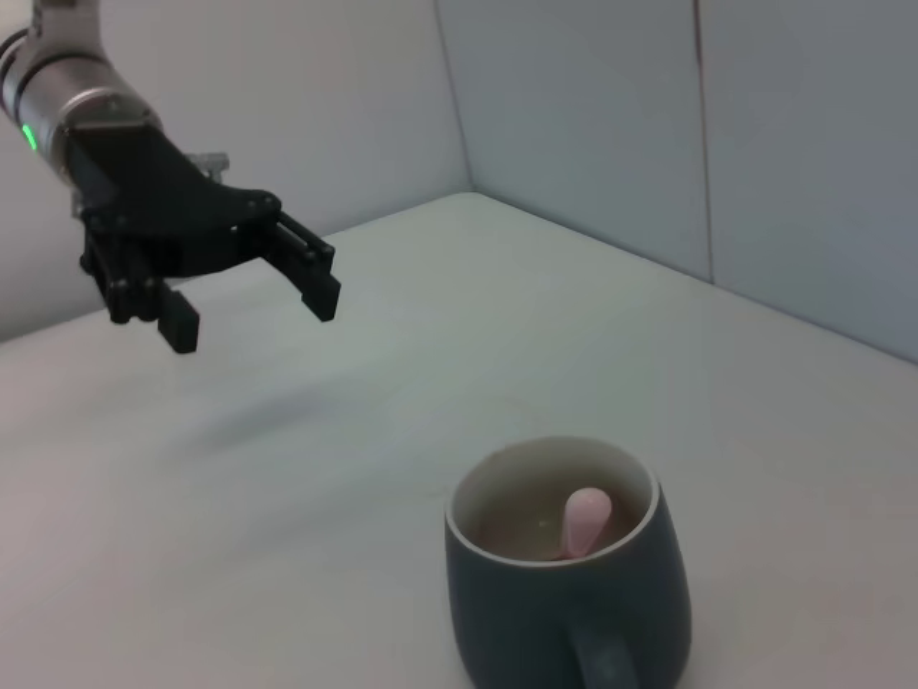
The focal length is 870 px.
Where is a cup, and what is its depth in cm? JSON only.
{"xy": [534, 629], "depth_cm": 29.3}
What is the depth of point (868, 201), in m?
0.485
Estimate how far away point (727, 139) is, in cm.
56.6
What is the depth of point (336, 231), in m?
0.923
